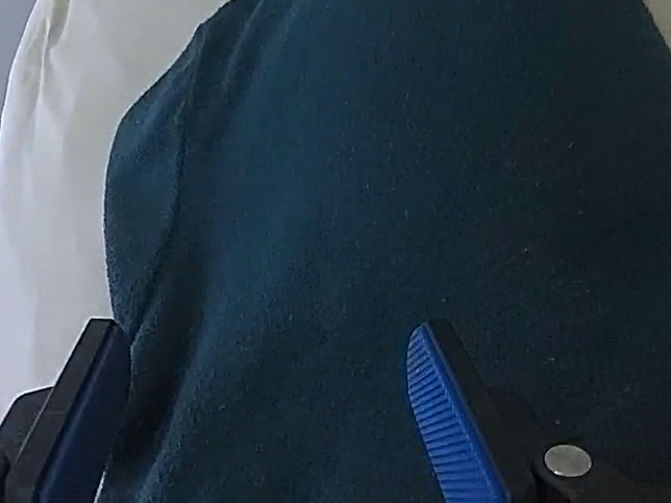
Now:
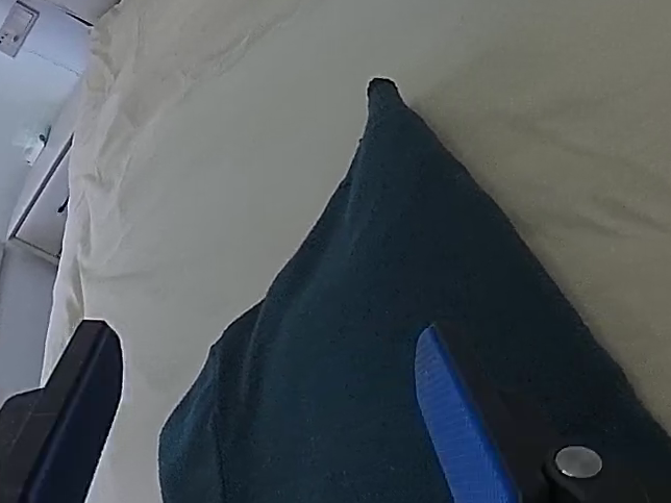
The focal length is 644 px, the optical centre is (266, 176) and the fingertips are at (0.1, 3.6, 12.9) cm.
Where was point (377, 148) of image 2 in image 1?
out of view
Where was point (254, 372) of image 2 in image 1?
[244, 59]
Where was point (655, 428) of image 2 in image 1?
out of view
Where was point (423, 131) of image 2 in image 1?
out of view
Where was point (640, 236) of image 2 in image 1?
out of view
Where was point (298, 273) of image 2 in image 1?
out of view
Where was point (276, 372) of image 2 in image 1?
[271, 61]
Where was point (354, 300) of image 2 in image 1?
out of view
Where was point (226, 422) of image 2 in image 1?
[197, 116]
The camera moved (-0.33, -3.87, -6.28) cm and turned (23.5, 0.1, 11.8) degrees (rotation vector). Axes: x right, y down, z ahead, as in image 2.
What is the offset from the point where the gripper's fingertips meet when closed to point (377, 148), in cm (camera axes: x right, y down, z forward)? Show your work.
In image 1: out of view, so can't triangulate
Depth by eye ≈ 37.3 cm
Right of the camera = (x − centre x) × depth ÷ focal length = (377 − 266) × 37.3 ÷ 644 = 6.4 cm
Down from the camera = (y − centre y) × depth ÷ focal length = (148 − 176) × 37.3 ÷ 644 = -1.6 cm
From the fingertips = (right, down, depth) − fingertips = (6.4, -1.6, 37.3) − (0.1, 3.6, 12.9) = (6.3, -5.2, 24.4) cm
Between the fingers? no
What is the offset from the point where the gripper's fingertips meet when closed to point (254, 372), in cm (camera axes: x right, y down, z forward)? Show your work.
In image 1: (244, 59)
Lens distortion: too large to triangulate
Depth by eye ≈ 36.5 cm
Right of the camera ≈ -0.7 cm
Down from the camera ≈ 11.5 cm
From the fingertips = (right, down, depth) − fingertips = (-0.7, 11.5, 36.5) − (0.1, 3.6, 12.9) = (-0.8, 7.9, 23.6) cm
Between the fingers? no
